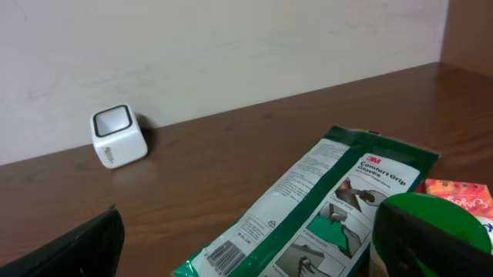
<question>For alignment with the green packet, what lateral step should the arm take?
(A) 0.056 m right
(B) 0.056 m left</question>
<answer>(A) 0.056 m right</answer>
<question>What is the distance between the camera and the green packet?
(A) 0.251 m
(B) 0.370 m
(C) 0.170 m</question>
<answer>(A) 0.251 m</answer>
